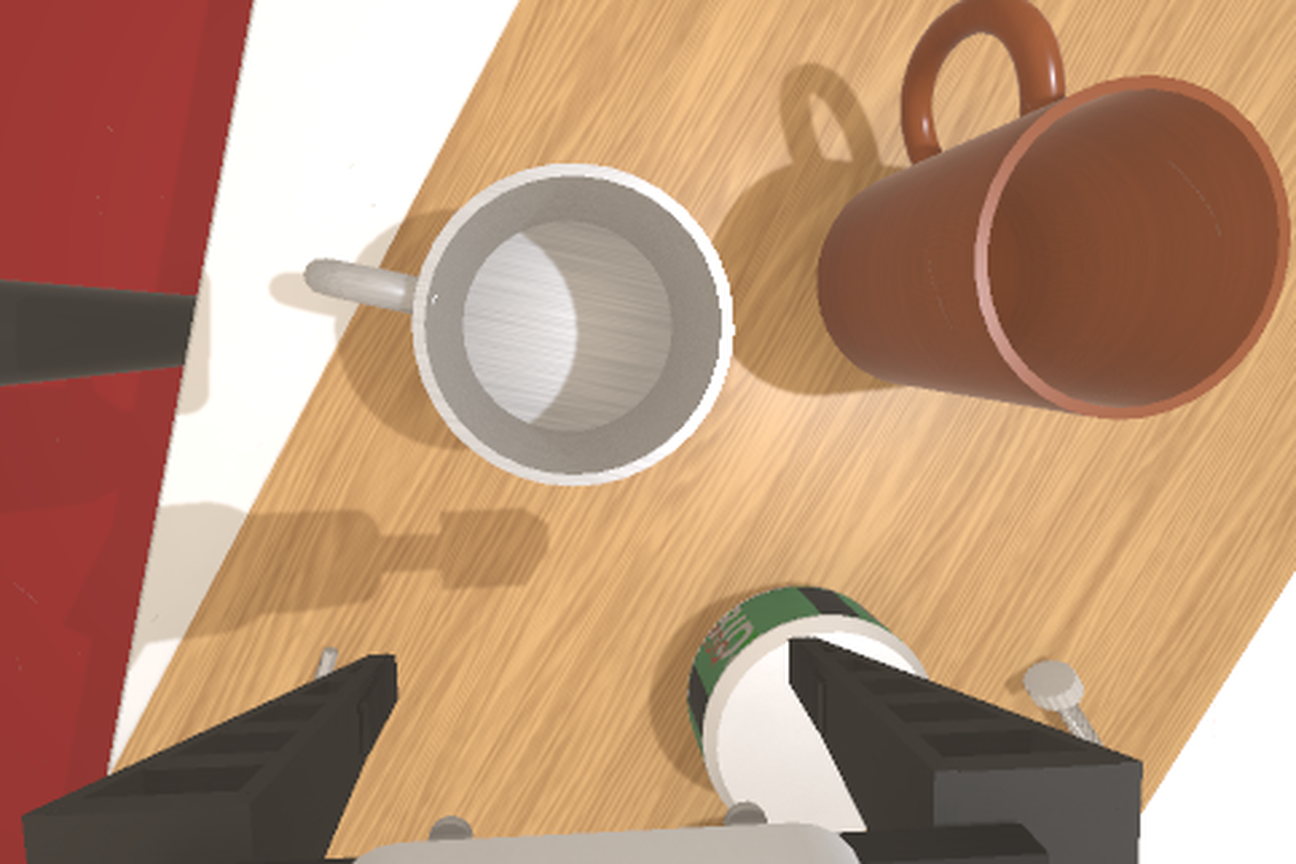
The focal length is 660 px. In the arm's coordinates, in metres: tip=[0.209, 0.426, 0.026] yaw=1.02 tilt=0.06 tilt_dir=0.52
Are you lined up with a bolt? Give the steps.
Bolt: pixel (1061, 696)
Spot straight below the gripper: (575, 515)
Error right in the picture ~ 0.183 m
Error up in the picture ~ -0.076 m
Picture right, in the arm's axes = (cos(yaw), sin(yaw)) = (cos(1.02), sin(1.02)) = (0.523, 0.852)
Picture up, in the arm's axes = (-sin(yaw), cos(yaw)) = (-0.852, 0.523)
Move = error right * picture right + error up * picture up = 0.183 * (0.523, 0.852) + (-0.076) * (-0.852, 0.523) = (0.160, 0.116) m
Target = tip + move = (0.209, 0.426) + (0.160, 0.116) = (0.369, 0.542) m
Length of the move = sqrt(0.160**2 + 0.116**2) = 0.198 m
Lined up (within 0.02 m)? 0.198 >= 0.02, so no
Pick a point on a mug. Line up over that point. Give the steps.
Mug: pixel (562, 323)
Spot straight below the gripper: (575, 515)
Error right in the picture ~ -0.003 m
Error up in the picture ~ 0.071 m
Picture right, in the arm's axes = (cos(yaw), sin(yaw)) = (cos(1.02), sin(1.02)) = (0.523, 0.852)
Picture up, in the arm's axes = (-sin(yaw), cos(yaw)) = (-0.852, 0.523)
Move = error right * picture right + error up * picture up = -0.003 * (0.523, 0.852) + 0.071 * (-0.852, 0.523) = (-0.062, 0.035) m
Target = tip + move = (0.209, 0.426) + (-0.062, 0.035) = (0.147, 0.461) m
Length of the move = sqrt((-0.062)**2 + 0.035**2) = 0.071 m
Lined up before the move (within 0.02 m)? 0.071 >= 0.02, so no
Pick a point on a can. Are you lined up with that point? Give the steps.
Can: pixel (766, 715)
Spot straight below the gripper: (575, 515)
Error right in the picture ~ 0.061 m
Error up in the picture ~ -0.063 m
Picture right, in the arm's axes = (cos(yaw), sin(yaw)) = (cos(1.02), sin(1.02)) = (0.523, 0.852)
Picture up, in the arm's axes = (-sin(yaw), cos(yaw)) = (-0.852, 0.523)
Move = error right * picture right + error up * picture up = 0.061 * (0.523, 0.852) + (-0.063) * (-0.852, 0.523) = (0.086, 0.019) m
Target = tip + move = (0.209, 0.426) + (0.086, 0.019) = (0.295, 0.445) m
Length of the move = sqrt(0.086**2 + 0.019**2) = 0.088 m
Lined up (within 0.02 m)? 0.088 >= 0.02, so no
